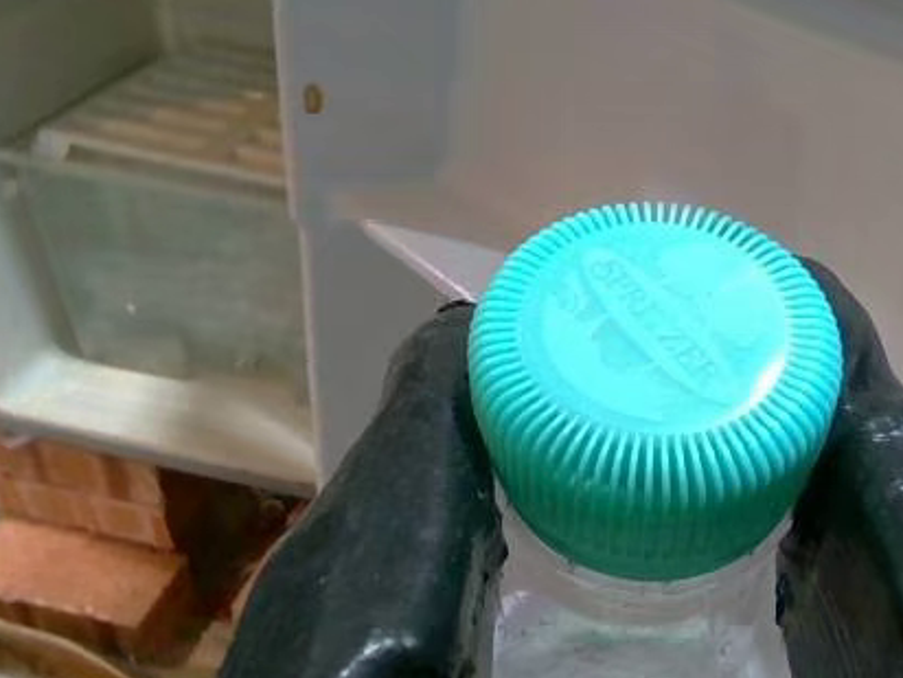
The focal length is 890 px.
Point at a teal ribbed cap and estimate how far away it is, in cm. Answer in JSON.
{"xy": [654, 358], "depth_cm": 7.5}
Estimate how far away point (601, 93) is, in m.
0.377
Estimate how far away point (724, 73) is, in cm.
32.9
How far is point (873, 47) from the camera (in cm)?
27.9
